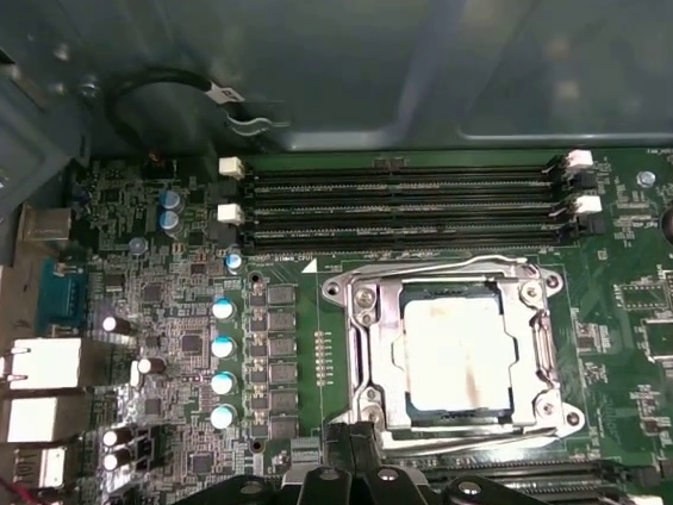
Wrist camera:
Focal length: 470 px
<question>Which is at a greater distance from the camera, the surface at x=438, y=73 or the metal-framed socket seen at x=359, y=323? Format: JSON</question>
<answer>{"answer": "metal-framed socket seen at x=359, y=323"}</answer>
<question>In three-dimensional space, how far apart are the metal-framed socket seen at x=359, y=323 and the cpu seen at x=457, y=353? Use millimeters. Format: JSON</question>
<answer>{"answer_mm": 41}</answer>
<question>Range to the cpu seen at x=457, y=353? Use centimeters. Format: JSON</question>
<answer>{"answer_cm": 18.9}</answer>
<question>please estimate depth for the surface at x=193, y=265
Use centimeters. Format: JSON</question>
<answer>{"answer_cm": 19.8}</answer>
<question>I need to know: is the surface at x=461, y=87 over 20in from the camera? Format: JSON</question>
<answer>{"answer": false}</answer>
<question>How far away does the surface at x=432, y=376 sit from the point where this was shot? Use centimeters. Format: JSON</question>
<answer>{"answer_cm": 18.6}</answer>
